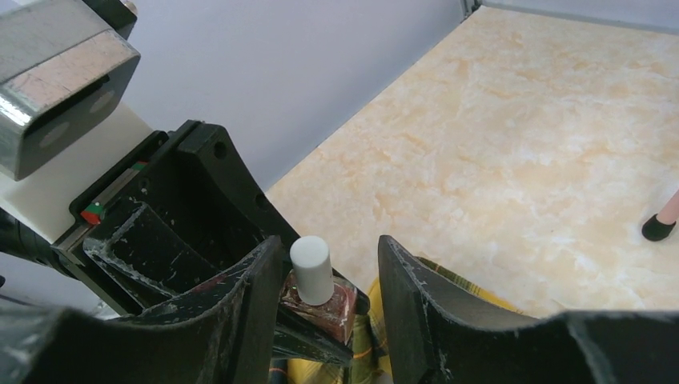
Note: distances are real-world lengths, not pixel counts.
the point at (x=229, y=66) distance from the point at (x=519, y=242): 0.500m
the point at (x=519, y=242) depth estimate: 0.395m
the point at (x=231, y=299) camera depth: 0.081m
the point at (x=384, y=150) distance from lens: 0.575m
